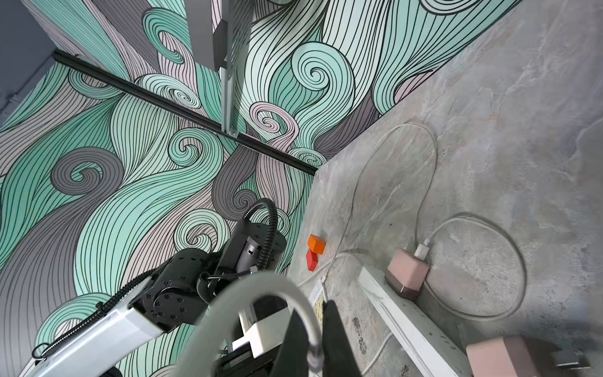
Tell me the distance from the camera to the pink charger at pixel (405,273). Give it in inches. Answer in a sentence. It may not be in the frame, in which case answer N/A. The pink charger at pixel (405,273) has a depth from the camera of 10.3 in.
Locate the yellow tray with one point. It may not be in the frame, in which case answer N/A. N/A
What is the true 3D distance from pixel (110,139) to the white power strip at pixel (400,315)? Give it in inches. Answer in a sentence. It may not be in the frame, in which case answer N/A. The Euclidean distance from pixel (110,139) to the white power strip at pixel (400,315) measures 39.3 in.
